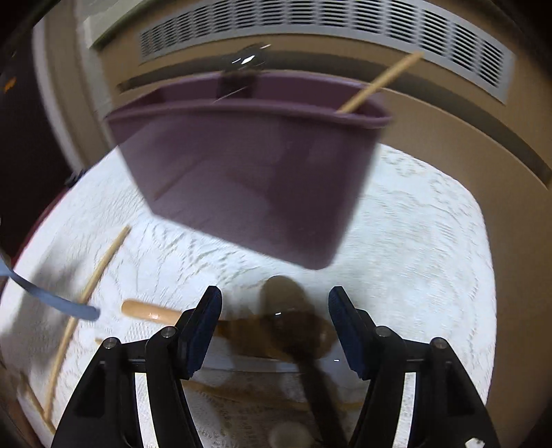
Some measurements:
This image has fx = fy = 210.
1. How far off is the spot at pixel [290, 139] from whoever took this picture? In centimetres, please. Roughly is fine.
The distance between the lens and the spot at pixel [290, 139] is 8 centimetres.
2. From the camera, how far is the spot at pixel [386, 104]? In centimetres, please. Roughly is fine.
Along the camera's viewing axis, the spot at pixel [386, 104] is 20 centimetres out.
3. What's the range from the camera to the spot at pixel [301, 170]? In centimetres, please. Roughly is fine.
The spot at pixel [301, 170] is at a depth of 9 centimetres.
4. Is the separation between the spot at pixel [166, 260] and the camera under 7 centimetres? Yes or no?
no
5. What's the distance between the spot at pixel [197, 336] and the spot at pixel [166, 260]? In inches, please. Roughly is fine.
Between the spot at pixel [197, 336] and the spot at pixel [166, 260], the distance is 4 inches.
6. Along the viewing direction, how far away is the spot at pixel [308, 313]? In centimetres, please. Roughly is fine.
In camera coordinates, the spot at pixel [308, 313] has a depth of 13 centimetres.
